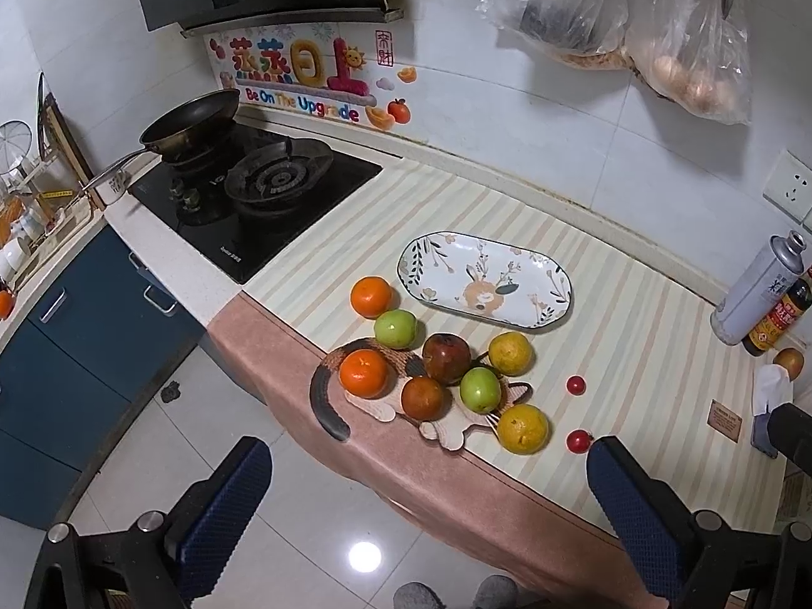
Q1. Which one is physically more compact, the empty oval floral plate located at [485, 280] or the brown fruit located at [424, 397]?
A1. the brown fruit

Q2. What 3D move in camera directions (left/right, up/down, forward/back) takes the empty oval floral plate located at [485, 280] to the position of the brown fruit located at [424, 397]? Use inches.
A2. left 3.9 inches, down 6.4 inches, back 6.0 inches

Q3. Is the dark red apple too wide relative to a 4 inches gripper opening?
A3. no

